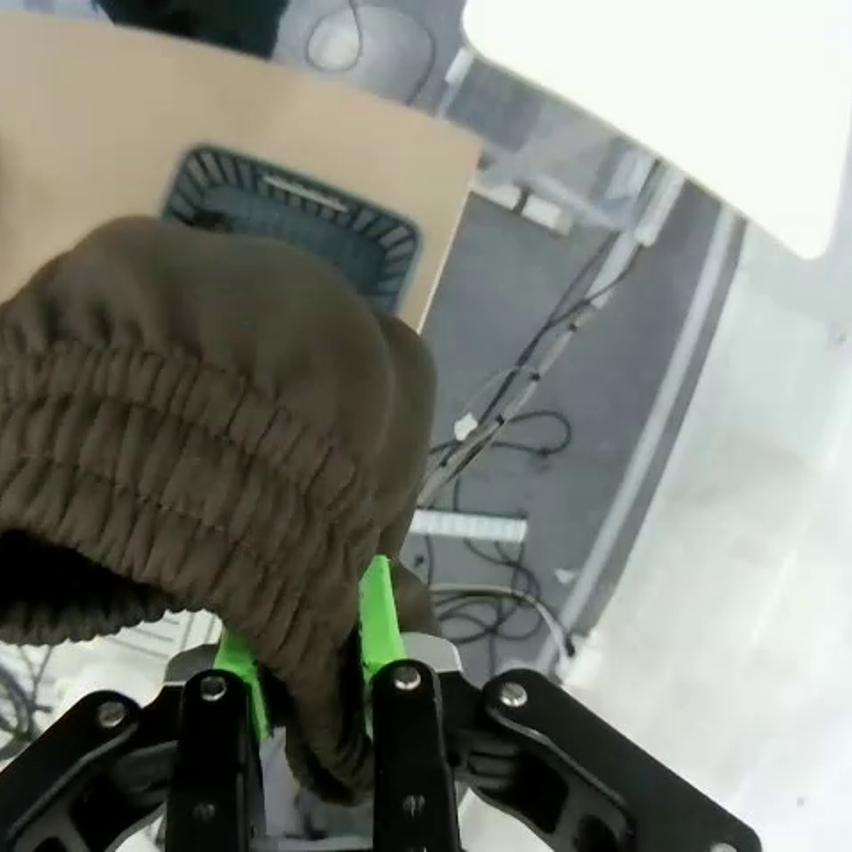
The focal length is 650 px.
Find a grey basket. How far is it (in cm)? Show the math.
Location: (226, 190)
Endpoints: (179, 172), (411, 271)
Span in pixels = sqrt((411 - 179)^2 + (271 - 172)^2) = 252 px
True span ≈ 21.6 cm
Depth = focal length * true span / span in pixels = 650 * 21.6 / 252 = 55.7 cm
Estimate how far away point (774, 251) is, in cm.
141.6
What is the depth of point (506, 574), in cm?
175.4
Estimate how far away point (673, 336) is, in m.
1.663
